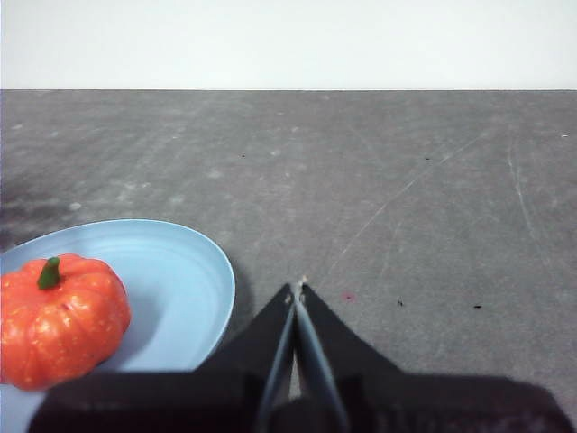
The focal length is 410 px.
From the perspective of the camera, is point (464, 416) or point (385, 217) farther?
point (385, 217)

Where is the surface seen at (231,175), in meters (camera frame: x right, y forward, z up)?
(-0.074, 0.464, 0.046)

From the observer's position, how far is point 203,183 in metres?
0.448

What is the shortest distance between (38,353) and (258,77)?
24.48 inches

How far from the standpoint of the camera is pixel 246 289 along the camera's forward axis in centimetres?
30.9

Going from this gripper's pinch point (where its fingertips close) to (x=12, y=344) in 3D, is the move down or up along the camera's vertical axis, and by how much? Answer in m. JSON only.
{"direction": "down", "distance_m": 0.039}

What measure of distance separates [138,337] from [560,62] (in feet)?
2.492

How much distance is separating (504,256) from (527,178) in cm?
15.2

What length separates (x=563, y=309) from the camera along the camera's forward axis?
11.09 inches

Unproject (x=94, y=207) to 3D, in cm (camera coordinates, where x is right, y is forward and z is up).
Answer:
(-20.3, 41.1, 0.8)

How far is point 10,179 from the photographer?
0.463 metres

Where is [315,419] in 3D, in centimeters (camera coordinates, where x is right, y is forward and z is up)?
(0.4, 8.0, -4.0)

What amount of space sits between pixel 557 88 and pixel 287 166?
21.13 inches

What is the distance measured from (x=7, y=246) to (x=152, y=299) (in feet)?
0.540

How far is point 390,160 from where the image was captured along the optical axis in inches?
19.06

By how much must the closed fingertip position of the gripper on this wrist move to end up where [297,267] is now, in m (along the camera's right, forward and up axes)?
(0.002, 0.194, -0.016)

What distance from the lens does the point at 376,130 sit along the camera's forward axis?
0.563 meters

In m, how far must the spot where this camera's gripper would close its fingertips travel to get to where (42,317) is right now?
0.156

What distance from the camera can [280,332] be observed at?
0.311ft

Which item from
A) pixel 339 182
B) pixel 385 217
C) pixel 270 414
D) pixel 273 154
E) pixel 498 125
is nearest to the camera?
pixel 270 414

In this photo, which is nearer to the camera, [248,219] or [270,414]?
[270,414]

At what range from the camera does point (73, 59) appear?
29.40 inches

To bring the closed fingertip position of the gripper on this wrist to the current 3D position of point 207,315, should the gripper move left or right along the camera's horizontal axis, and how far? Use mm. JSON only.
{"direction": "left", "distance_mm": 61}

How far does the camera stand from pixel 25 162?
1.640 ft

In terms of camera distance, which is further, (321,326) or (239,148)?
(239,148)

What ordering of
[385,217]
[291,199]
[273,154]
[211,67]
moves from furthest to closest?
1. [211,67]
2. [273,154]
3. [291,199]
4. [385,217]

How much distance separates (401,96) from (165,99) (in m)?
0.403
